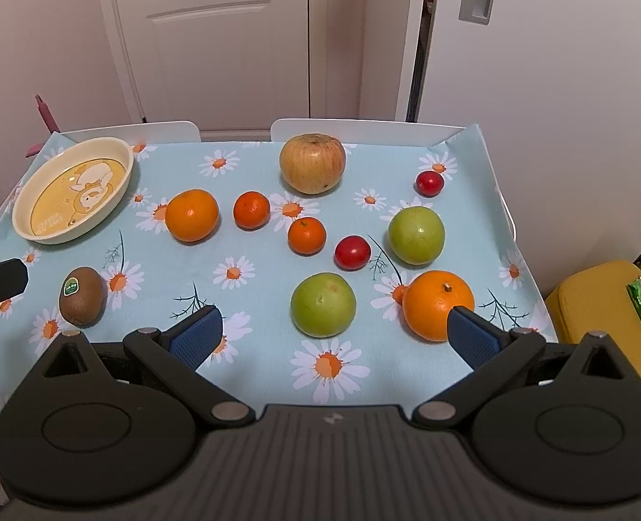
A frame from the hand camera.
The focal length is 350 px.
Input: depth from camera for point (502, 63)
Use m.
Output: 0.409 meters.
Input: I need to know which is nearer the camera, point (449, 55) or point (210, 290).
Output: Should be point (210, 290).
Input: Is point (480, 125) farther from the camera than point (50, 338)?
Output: yes
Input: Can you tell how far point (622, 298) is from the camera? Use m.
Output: 0.667 meters from the camera.
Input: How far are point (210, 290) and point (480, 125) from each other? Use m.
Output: It comes to 0.477 meters.
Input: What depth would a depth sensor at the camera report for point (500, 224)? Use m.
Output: 0.340 meters, roughly.
